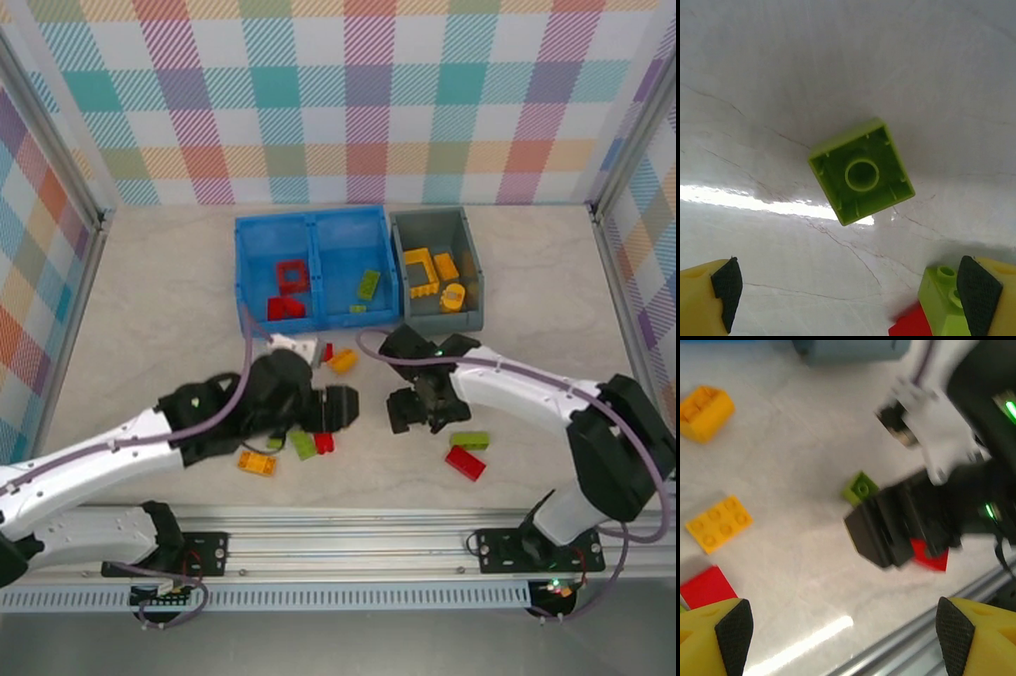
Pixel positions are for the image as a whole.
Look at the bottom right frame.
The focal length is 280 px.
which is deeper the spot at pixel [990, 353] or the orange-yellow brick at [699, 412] I think the orange-yellow brick at [699, 412].
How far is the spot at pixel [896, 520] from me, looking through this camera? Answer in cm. Around 20.4 centimeters.
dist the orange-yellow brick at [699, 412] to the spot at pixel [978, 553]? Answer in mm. Just about 419 millimeters.
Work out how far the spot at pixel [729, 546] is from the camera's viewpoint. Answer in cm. 25.2 centimeters.
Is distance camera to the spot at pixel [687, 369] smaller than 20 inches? Yes
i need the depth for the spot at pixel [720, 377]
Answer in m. 0.278 meters.
